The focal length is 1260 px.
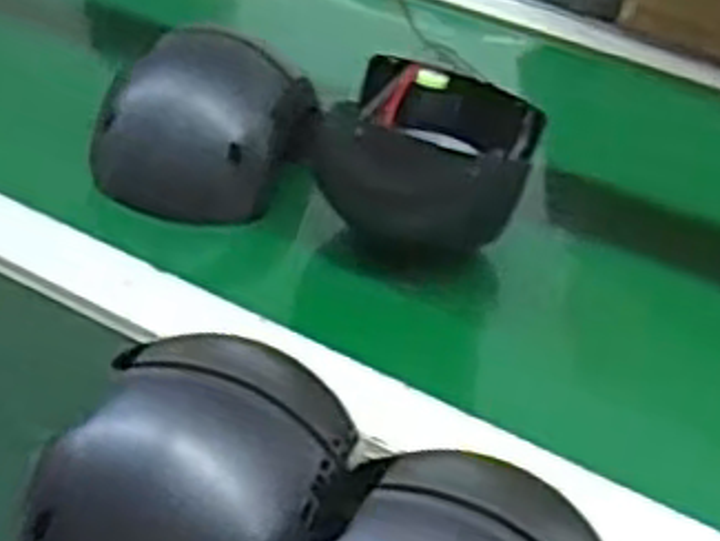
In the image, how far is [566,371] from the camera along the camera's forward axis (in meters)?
0.983

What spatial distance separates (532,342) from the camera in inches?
38.78

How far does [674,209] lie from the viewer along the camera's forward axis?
916 mm

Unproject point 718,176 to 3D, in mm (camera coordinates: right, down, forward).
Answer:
(243, -63, 893)

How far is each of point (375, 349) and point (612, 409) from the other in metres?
0.397

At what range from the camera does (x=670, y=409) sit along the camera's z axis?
37.77 inches

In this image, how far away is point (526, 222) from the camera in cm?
95.4

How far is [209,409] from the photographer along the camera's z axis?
1.298 ft

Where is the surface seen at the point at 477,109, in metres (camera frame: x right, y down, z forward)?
(0.055, -0.076, 0.616)

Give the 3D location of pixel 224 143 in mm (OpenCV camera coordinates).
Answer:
(-63, -59, 589)

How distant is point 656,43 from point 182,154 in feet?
1.329

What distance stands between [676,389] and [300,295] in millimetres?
435

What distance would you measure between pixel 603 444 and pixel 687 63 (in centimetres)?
29.6

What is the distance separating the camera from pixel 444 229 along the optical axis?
22.40 inches

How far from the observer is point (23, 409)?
46.5 cm

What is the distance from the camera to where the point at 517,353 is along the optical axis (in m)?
0.985
